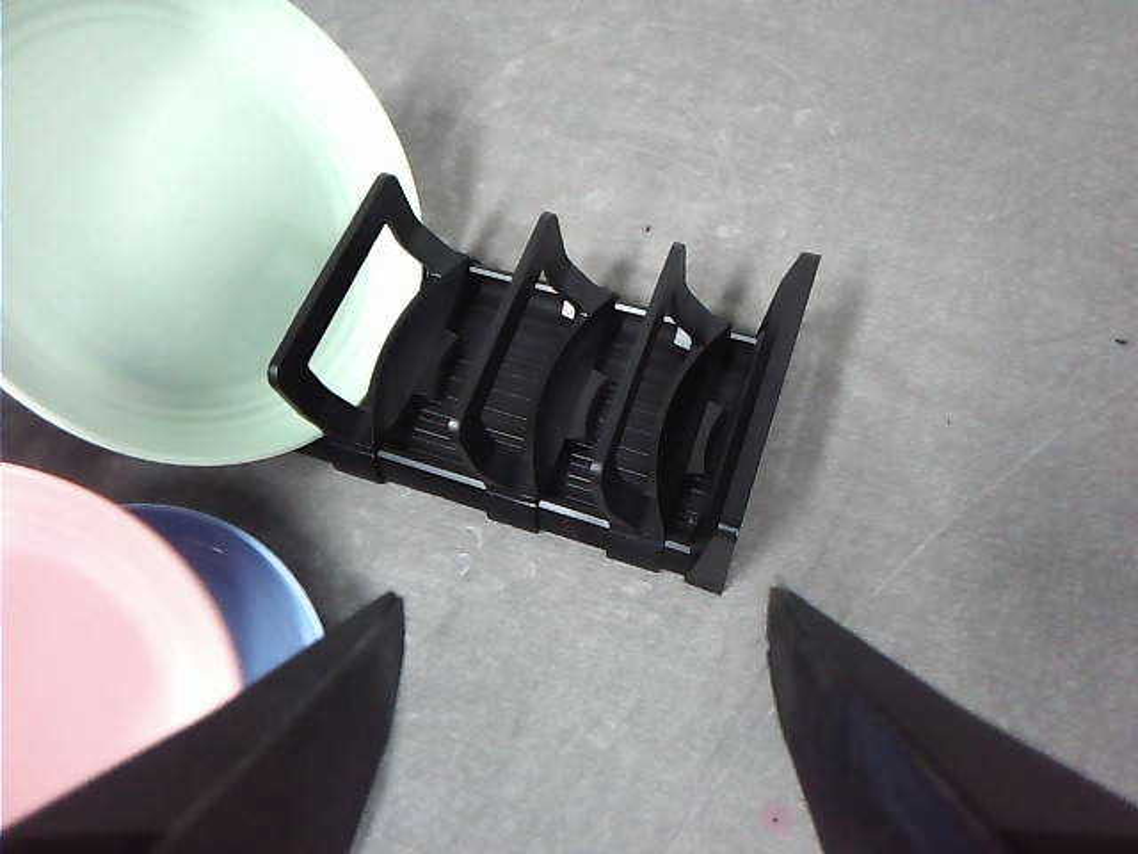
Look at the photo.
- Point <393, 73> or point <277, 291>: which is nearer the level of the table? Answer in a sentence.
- Point <393, 73> is lower.
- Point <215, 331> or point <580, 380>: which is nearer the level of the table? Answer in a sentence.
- Point <580, 380> is lower.
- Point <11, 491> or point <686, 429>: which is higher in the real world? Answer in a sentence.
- It's point <11, 491>.
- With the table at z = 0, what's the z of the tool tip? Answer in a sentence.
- I'd estimate 21.2 cm.
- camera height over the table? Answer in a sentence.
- It's 33.6 cm up.
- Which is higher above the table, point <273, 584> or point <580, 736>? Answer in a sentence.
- It's point <273, 584>.
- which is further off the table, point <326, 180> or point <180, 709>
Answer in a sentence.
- Point <326, 180> is higher.
